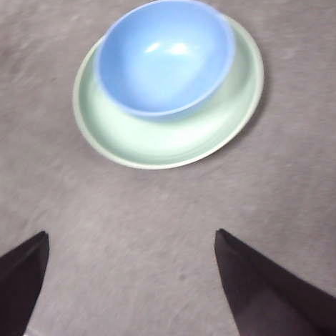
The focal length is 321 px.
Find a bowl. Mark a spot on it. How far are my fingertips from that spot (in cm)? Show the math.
Where the fingertips would meet: pixel (134, 240), depth ≈ 12.3 cm
Bowl: pixel (165, 53), depth ≈ 39.0 cm
Ahead = object depth − fingertip depth = 39.0 − 12.3 = 26.7 cm
Right of the fingertips ≈ 4.0 cm
Down from the fingertips ≈ -16.3 cm
Straight-line distance = √(ahead² + right² + down²) = √(26.7² + 4.0² + (-16.3)²) = 31.5 cm
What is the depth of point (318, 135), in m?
0.315
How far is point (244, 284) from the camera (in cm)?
9.6
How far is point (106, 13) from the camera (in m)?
0.437
